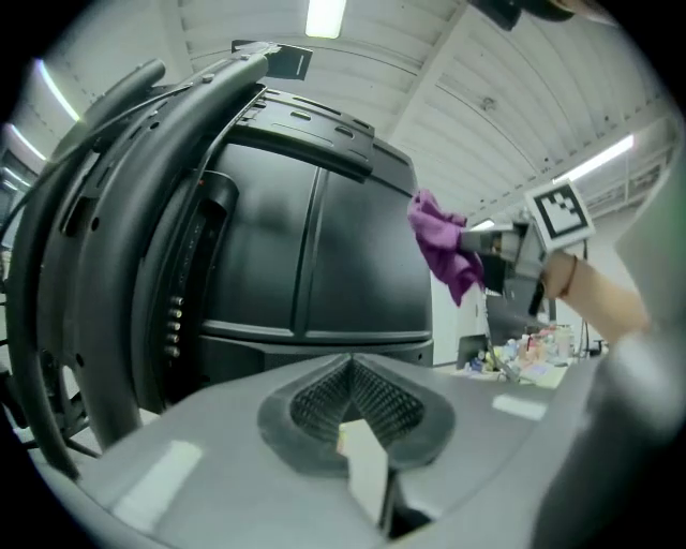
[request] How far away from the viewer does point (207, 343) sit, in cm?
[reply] The depth is 14.5 centimetres.
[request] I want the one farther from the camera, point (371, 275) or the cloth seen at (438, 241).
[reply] Looks like point (371, 275).
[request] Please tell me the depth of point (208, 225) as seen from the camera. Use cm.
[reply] Depth: 17.0 centimetres.
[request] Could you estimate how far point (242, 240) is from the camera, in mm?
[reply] Around 194 millimetres.
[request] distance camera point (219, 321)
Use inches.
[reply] Roughly 6.5 inches.
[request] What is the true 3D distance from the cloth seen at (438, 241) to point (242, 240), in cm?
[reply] That's roughly 26.3 centimetres.
